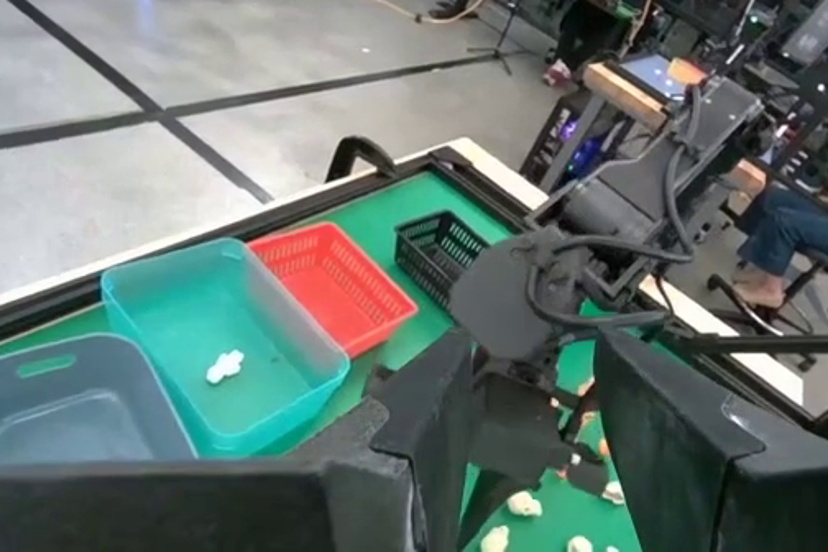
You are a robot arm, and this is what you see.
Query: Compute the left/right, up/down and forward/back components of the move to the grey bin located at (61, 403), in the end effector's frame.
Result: Left 33.0 cm / down 18.1 cm / forward 23.9 cm
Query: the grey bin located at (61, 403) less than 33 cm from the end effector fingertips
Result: No
